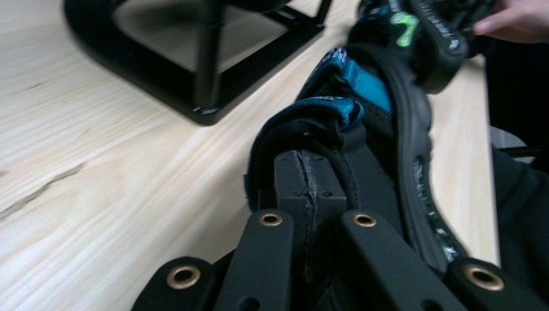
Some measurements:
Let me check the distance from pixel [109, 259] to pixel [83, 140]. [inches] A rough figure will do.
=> 3 inches.
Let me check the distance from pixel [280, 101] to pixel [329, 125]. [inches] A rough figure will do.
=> 6 inches.
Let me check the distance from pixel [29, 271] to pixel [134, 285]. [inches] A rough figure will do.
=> 2 inches.
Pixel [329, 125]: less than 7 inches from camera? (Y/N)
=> Y.
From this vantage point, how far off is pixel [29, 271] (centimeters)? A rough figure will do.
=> 13 centimeters.
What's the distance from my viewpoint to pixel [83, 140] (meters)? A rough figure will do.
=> 0.18 meters.
